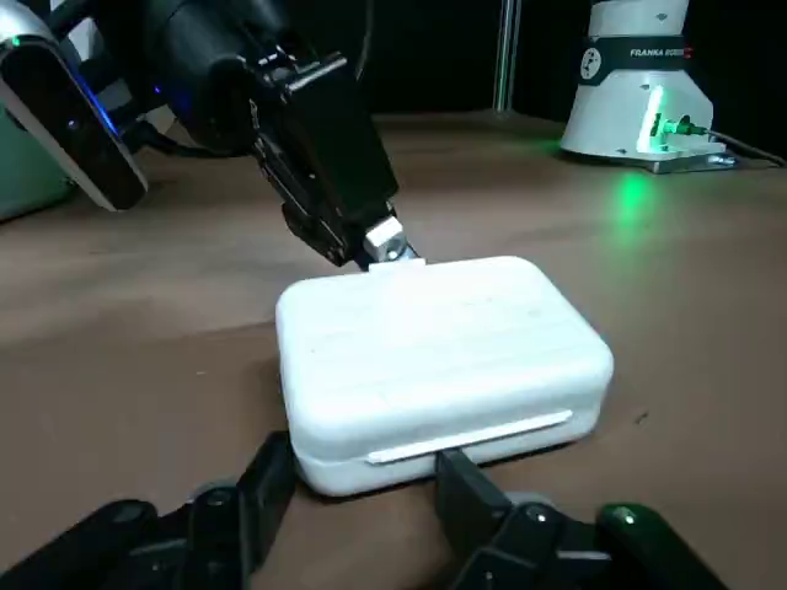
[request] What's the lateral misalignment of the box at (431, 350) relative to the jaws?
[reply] 19 mm to the right.
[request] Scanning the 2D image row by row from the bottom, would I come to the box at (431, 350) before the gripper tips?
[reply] No.
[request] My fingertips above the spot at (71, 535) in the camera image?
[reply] Yes.
